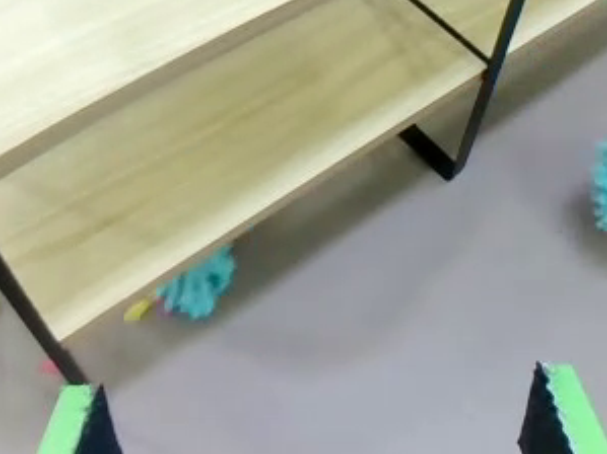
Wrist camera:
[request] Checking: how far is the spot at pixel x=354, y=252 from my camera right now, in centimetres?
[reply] 67.5 centimetres
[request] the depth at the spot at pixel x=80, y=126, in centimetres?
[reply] 32.4 centimetres
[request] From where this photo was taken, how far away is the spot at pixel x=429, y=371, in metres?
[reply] 0.618 metres
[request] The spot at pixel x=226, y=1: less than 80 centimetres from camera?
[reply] yes
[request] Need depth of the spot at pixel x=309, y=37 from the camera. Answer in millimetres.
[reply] 589 millimetres
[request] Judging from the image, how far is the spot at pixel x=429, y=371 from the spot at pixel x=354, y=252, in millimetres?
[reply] 131 millimetres
